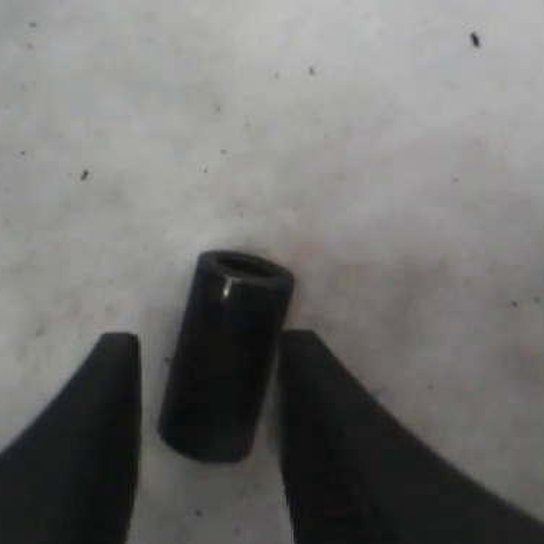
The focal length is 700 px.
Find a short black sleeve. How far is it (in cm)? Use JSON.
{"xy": [223, 356], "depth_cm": 12.0}
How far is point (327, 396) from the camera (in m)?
0.09
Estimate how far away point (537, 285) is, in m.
0.13
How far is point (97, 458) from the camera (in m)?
0.08
